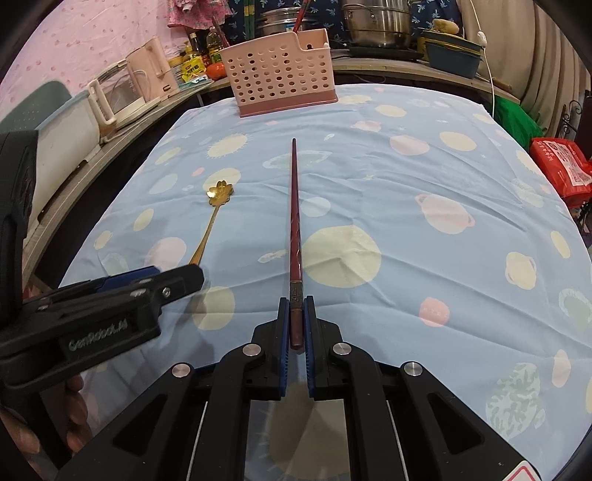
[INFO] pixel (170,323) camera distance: 141 mm
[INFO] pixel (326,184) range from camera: 198 mm
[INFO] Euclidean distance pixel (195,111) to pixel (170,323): 578 mm
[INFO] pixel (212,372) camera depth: 69 mm
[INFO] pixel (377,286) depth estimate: 132 mm
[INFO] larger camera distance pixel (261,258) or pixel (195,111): pixel (195,111)
